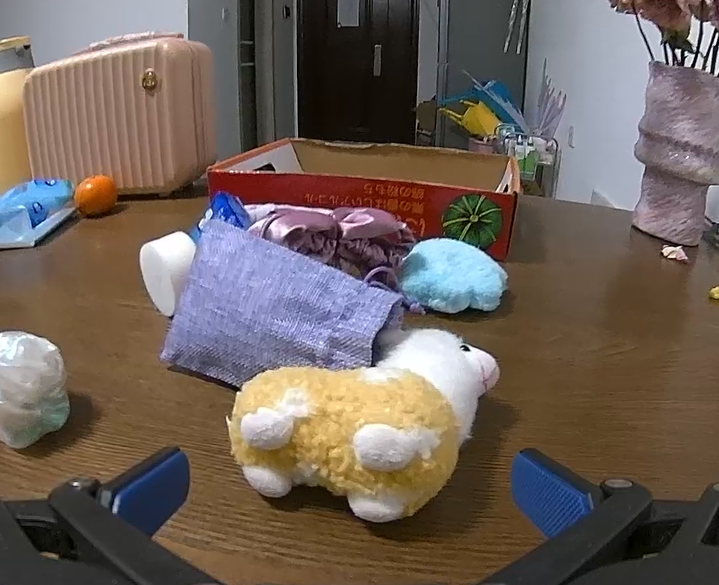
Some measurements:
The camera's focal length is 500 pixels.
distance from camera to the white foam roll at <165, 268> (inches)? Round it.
Approx. 13 inches
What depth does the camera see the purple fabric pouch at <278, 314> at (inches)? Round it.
Approx. 10 inches
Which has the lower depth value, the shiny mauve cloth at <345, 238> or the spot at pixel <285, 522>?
The spot at pixel <285, 522>
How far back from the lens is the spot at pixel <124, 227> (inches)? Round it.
Approx. 23 inches
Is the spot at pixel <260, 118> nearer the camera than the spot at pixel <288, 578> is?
Nope
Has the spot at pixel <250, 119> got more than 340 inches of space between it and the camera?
Nope
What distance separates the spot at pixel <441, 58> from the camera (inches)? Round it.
Approx. 114 inches
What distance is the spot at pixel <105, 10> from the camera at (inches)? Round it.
Approx. 98 inches
